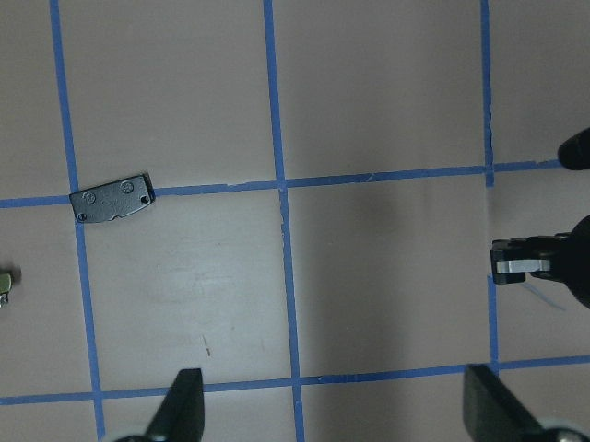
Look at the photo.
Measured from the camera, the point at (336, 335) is 20.3 inches away.
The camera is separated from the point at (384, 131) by 19.5 inches.
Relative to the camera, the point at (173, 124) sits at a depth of 19.3 inches.
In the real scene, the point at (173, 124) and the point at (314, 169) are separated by 6.7 inches, point to point.
